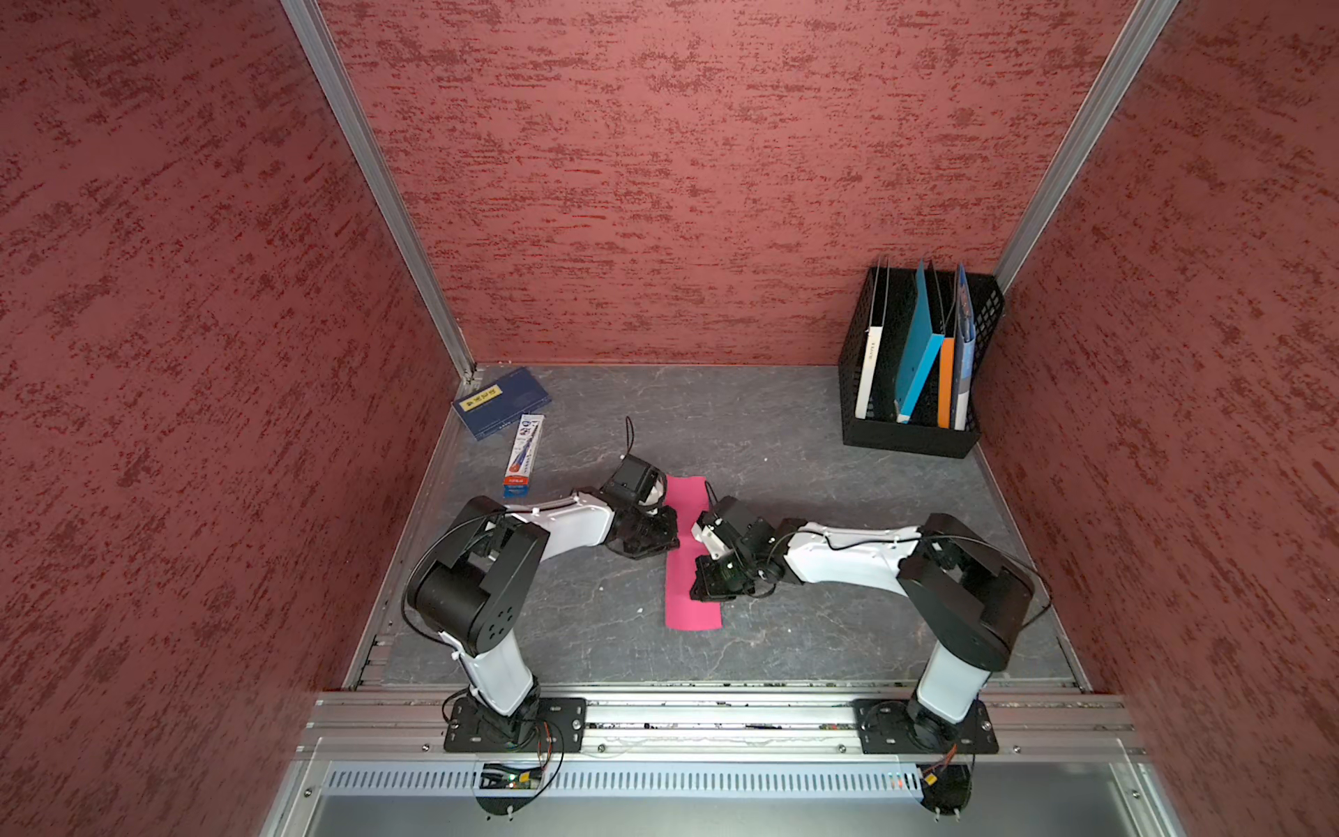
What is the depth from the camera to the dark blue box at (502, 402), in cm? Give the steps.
Real span ≈ 19.1 cm
Opposite edges: (464, 422), (539, 382)
Span in the image = √((539 − 464)² + (422 − 382)²) = 85 px
Focal length ≈ 500 px
Distance from the camera = focal length × real span ÷ span in the image = 500 × 19.1 ÷ 85 = 112.4 cm
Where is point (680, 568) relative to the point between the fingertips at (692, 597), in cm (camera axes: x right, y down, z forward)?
-2.1, -4.6, 1.6
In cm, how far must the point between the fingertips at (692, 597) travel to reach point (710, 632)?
6.3
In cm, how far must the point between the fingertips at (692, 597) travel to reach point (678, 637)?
6.7
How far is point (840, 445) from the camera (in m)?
1.09
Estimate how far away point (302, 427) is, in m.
0.73
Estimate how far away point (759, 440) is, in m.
1.10
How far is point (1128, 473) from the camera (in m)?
0.77
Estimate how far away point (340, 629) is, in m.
0.83
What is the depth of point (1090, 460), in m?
0.84
